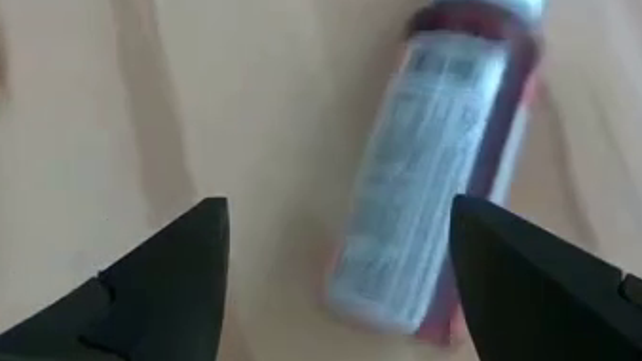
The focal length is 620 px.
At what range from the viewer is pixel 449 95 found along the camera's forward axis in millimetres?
142

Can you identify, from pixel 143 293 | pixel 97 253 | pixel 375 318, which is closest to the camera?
pixel 143 293

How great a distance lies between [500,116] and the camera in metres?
0.143

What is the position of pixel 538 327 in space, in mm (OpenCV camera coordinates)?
(27, 18, 80)

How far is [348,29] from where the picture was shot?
7.09 inches

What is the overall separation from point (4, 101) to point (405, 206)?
118 millimetres

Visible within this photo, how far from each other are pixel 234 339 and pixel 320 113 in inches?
2.57

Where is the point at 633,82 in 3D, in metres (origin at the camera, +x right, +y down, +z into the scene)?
(0.091, -0.029, 0.181)

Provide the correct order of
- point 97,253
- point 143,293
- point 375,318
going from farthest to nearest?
point 97,253, point 375,318, point 143,293

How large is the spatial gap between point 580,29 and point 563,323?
135mm

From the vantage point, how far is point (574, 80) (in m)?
0.181

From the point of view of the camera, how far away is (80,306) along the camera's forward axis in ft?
0.226

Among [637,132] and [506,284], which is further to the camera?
[637,132]

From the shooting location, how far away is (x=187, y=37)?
0.583 feet

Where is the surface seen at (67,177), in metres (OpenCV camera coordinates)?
(-0.070, -0.001, 0.169)

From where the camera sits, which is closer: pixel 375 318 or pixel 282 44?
pixel 375 318

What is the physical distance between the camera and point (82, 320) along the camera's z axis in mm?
66

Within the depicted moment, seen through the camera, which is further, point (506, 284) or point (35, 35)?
point (35, 35)

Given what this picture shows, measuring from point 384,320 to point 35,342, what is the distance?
8.4cm

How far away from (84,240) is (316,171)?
0.215 ft

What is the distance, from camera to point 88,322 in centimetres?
6.6

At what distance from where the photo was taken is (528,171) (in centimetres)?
17.5

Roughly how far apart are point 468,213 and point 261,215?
0.267 feet
